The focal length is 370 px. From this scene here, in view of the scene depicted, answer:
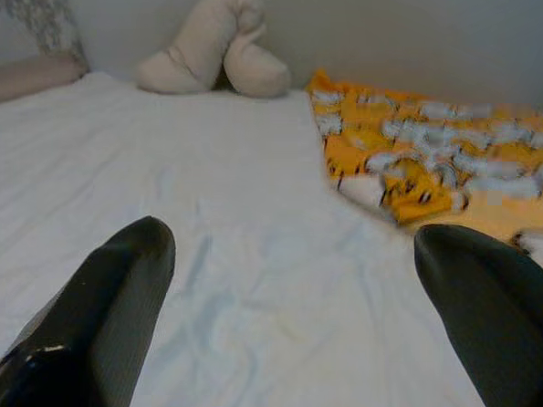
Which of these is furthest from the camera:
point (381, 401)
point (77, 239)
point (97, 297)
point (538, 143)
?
point (538, 143)

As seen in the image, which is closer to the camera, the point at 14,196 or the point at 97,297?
the point at 97,297

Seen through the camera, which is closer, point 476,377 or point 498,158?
point 476,377

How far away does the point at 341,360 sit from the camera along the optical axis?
0.990 ft

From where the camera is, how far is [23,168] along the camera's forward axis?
1.942 ft

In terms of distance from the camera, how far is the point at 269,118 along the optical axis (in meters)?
0.92

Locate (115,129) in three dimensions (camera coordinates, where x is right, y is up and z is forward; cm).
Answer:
(-33.8, 16.1, 79.7)

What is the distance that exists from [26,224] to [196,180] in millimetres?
237

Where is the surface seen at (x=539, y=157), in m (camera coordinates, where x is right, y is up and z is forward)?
(0.554, 0.095, 0.767)

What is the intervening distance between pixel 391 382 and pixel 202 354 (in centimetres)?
15.1

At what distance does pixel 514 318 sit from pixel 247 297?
31.0cm

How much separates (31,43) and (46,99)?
0.23m

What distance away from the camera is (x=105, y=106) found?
93.7 centimetres

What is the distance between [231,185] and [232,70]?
65.8 centimetres

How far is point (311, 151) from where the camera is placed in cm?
73.5

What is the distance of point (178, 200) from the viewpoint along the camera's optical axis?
52.8 cm

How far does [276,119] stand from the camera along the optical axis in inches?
36.15

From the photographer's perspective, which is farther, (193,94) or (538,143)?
(193,94)

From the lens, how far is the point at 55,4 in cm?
116.0

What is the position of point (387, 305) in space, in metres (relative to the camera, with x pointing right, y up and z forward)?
(0.112, -0.098, 0.359)

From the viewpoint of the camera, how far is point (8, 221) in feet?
1.49

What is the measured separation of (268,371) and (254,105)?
0.84m

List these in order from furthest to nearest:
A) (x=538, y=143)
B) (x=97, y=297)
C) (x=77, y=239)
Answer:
1. (x=538, y=143)
2. (x=77, y=239)
3. (x=97, y=297)
